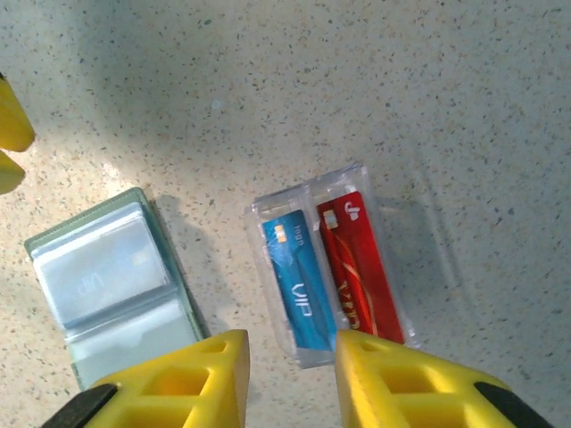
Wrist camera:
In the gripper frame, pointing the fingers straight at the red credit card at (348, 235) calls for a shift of 32 millimetres right and 22 millimetres down.
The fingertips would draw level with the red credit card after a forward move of 100 millimetres.
